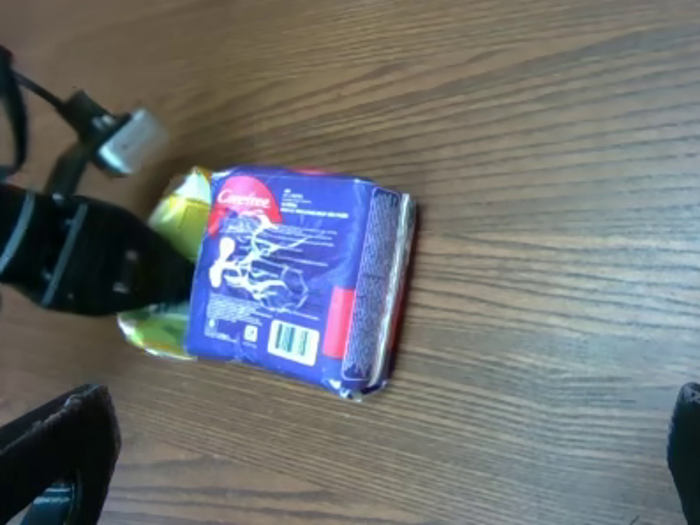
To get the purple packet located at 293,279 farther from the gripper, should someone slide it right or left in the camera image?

left

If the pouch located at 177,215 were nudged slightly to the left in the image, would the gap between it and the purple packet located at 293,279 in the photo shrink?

no

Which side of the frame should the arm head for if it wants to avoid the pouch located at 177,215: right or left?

right

